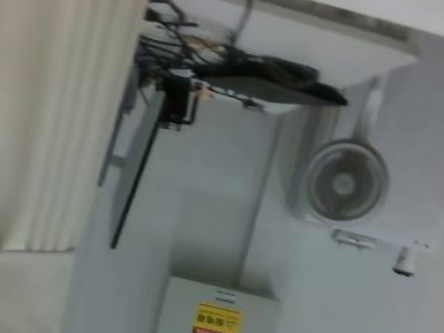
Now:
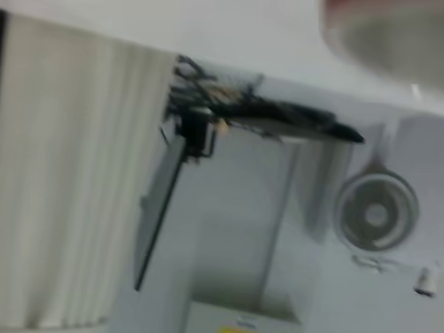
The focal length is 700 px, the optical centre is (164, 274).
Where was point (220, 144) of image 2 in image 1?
[202, 112]
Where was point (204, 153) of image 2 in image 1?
[185, 120]
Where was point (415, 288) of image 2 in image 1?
[393, 268]
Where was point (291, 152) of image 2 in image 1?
[274, 126]
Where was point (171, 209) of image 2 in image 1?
[151, 182]
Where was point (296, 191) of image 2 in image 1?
[278, 167]
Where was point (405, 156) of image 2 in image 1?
[387, 132]
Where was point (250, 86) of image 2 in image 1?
[233, 34]
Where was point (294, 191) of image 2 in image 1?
[276, 167]
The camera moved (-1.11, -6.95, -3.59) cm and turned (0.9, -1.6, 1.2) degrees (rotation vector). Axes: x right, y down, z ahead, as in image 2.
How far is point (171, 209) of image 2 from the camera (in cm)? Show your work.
Same point in image 1: (151, 182)
Lens distortion: small
Without the rotation = (151, 182) rotated by (-0.9, 1.6, -1.2) degrees = (169, 193)
Parallax in y = 193 - 209 = -16 px
Pixels from centre = 193 - 274 = -81 px
Depth = (focal length * move down - pixels from centre * move ahead) / parallax = (700 * (-6.95) - (-81) * (-3.59)) / (-16) = (-4865 - 290.79) / (-16) = -5155.79 / (-16) = 322.2 cm
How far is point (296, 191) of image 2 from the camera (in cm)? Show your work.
Same point in image 1: (278, 167)
Lens distortion: small
Without the rotation = (278, 167) rotated by (-0.9, 1.6, -1.2) degrees = (296, 175)
Parallax in y = 175 - 191 = -16 px
Pixels from centre = 175 - 274 = -99 px
Depth = (focal length * move down - pixels from centre * move ahead) / parallax = (700 * (-6.95) - (-99) * (-3.59)) / (-16) = (-4865 - 355.41) / (-16) = -5220.41 / (-16) = 326.3 cm
